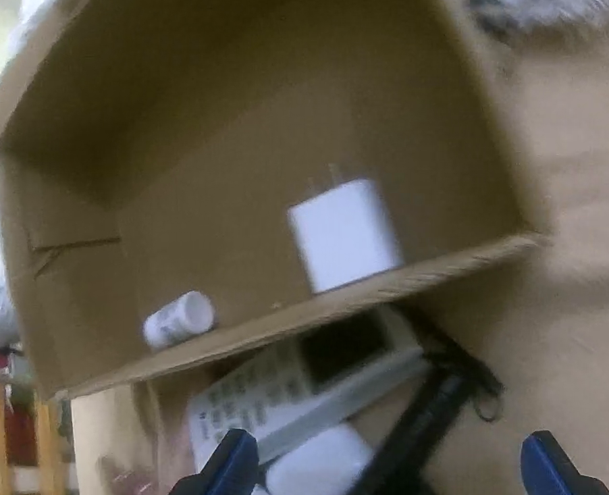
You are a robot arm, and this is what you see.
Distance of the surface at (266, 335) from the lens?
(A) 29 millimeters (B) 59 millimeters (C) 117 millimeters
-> (C)
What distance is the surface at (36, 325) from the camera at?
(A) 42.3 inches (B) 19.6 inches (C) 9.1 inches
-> (C)
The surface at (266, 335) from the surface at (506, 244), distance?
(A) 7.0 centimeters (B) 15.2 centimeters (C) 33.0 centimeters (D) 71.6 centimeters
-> (A)
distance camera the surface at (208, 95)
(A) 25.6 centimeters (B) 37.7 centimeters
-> (A)
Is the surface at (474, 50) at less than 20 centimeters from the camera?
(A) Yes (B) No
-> (A)
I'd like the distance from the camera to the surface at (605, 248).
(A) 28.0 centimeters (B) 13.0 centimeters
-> (B)
